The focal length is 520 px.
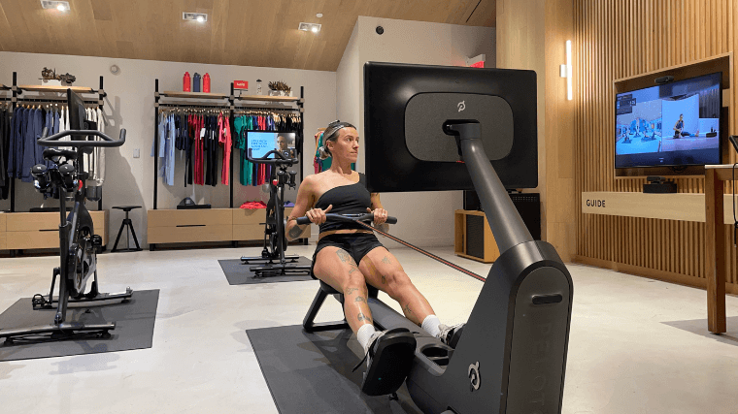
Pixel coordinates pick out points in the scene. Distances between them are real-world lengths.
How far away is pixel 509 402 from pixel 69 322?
2.80 meters

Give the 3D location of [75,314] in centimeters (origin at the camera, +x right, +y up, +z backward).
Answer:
(-184, -67, -323)

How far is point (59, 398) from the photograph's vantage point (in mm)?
1956

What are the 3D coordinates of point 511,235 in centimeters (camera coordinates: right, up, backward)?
(32, -6, -116)

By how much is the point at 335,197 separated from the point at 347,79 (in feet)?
16.8

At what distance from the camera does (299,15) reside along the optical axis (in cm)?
662

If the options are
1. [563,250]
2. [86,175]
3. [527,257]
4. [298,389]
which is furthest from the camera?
[563,250]

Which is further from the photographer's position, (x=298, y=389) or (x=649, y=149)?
(x=649, y=149)

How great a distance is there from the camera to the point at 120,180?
23.4ft

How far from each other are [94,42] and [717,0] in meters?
6.81

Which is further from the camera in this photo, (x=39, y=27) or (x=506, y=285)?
(x=39, y=27)

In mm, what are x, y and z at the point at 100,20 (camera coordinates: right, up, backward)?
(-3301, 2292, -6359)

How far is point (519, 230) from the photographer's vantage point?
3.81ft

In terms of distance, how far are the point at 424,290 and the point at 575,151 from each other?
254cm

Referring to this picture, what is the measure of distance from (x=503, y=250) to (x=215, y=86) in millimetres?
7083

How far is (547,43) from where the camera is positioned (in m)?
5.41

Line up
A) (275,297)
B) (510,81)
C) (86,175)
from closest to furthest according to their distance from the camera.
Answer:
1. (510,81)
2. (86,175)
3. (275,297)

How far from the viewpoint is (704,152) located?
3.89 metres

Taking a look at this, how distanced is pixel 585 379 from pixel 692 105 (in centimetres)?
287

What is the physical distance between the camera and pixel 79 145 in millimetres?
2711

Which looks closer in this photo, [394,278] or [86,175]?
[394,278]

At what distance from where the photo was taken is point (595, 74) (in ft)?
16.9

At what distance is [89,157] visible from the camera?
6.51 metres
